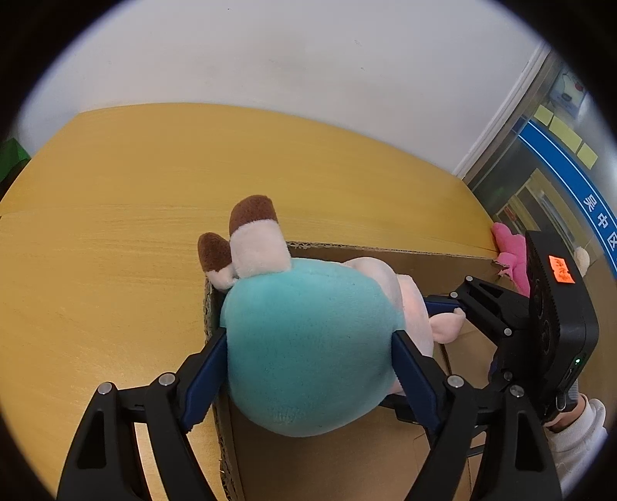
the depth at the yellow table at (116, 231) (metres)? A rough figure will do. -> 0.19 m
What's the z-distance of the surface at (158, 318) from the camera (metres)? A rough figure will do. -> 0.16 m
Using depth, how far is the plush toy at (309, 347) from the yellow table at (116, 231) (metres)? A rough figure will do. -> 0.23 m
Say how far the surface at (222, 118) is from the surface at (371, 221). Answer in metres. A rough figure will do. -> 0.36 m
Is the plush toy at (309, 347) at less than 0.19 m from the camera? Reply YES or NO. -> YES
Need depth of the surface at (129, 273) from the camera. Answer in metres. A rough figure will do. -> 0.17 m
What's the depth of the surface at (276, 108) in this frame (metres)? A rough figure will do. -> 0.51 m
Tell me the distance from the viewpoint to the surface at (344, 308). Answer in metres. A rough figure will do. -> 0.10 m
